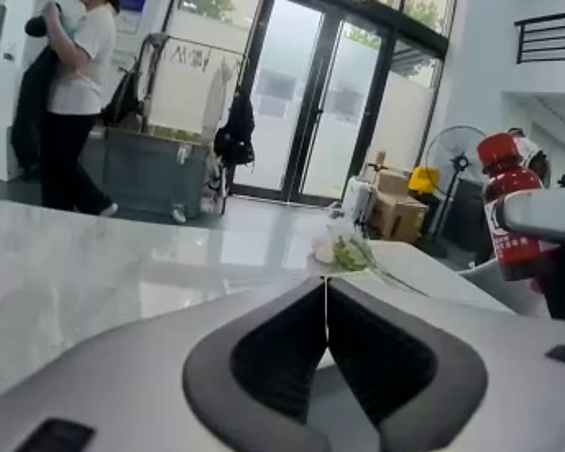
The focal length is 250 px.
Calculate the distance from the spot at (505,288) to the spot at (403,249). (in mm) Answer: 404mm
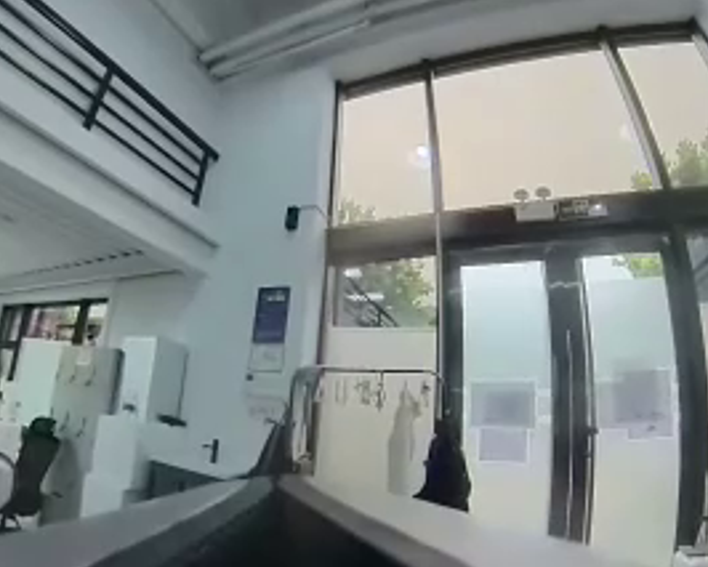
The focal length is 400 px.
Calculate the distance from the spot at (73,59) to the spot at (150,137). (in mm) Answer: 911mm
